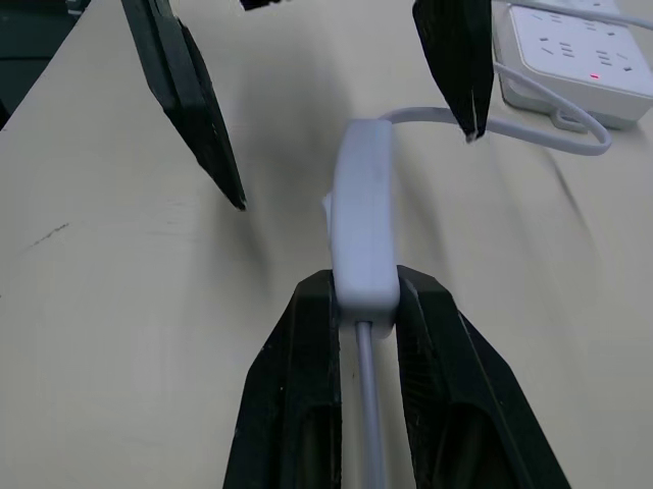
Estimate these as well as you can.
What depth would a depth sensor at the camera report for the point at (x=557, y=84)?
A. 4.7 inches
B. 9.3 inches
B
i need the depth for the point at (x=164, y=433)
A. 2.6 inches
B. 5.1 inches
B
Tell me the distance from the viewpoint to the point at (x=444, y=374).
A. 5.4 inches
B. 2.5 inches
C. 0.5 inches
D. 1.1 inches
B
The point at (x=588, y=208) or the point at (x=135, y=290), which one's closer?
A. the point at (x=588, y=208)
B. the point at (x=135, y=290)
B
